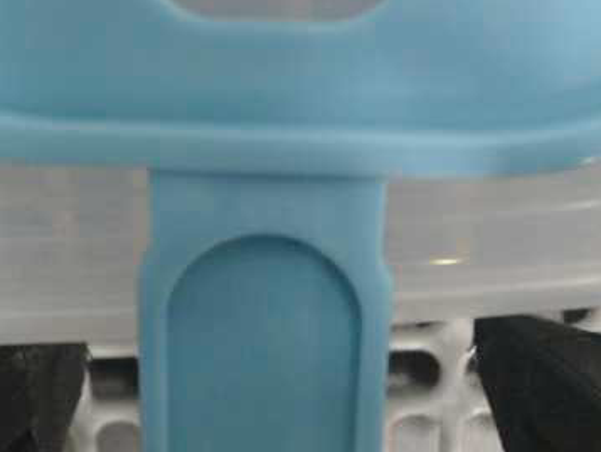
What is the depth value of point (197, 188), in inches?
4.4
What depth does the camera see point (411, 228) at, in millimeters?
109
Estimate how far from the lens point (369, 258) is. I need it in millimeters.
115
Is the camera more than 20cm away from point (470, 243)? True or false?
False
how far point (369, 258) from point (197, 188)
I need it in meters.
0.020
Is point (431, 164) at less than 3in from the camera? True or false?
False
